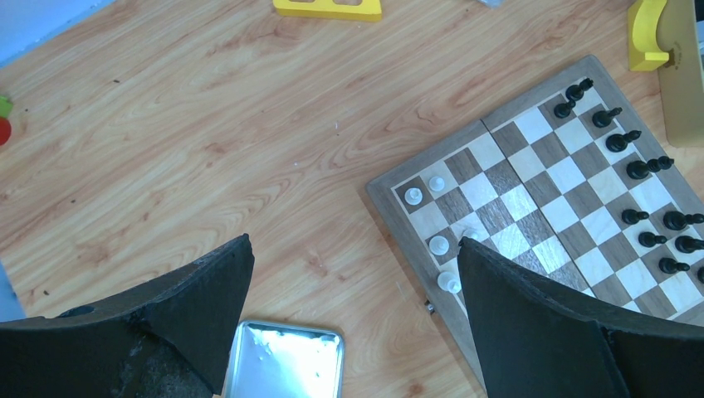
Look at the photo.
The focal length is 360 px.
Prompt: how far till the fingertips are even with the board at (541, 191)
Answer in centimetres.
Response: 16.2 centimetres

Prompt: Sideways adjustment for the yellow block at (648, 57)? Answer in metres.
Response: Right: 0.311 metres

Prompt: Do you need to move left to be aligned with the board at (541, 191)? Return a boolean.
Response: False

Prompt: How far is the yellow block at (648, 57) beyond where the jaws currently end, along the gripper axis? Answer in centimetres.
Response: 28.0 centimetres

